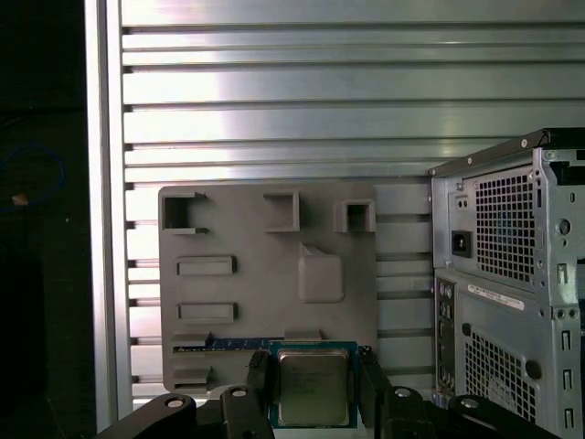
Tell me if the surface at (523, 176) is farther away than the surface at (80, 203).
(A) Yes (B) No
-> (B) No
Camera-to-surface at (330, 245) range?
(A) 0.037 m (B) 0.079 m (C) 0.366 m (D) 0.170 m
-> (C) 0.366 m
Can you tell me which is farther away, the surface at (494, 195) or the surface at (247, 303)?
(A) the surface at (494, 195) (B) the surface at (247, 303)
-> (B) the surface at (247, 303)
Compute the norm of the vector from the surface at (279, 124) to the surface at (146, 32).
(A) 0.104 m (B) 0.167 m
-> (B) 0.167 m
